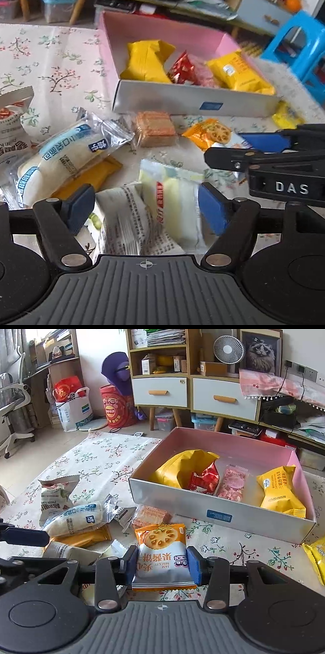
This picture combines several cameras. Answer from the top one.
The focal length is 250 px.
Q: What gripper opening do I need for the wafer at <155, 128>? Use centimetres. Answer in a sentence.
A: I'd put it at 4.2 centimeters.
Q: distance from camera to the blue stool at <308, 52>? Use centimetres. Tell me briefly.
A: Looks like 93.9 centimeters.
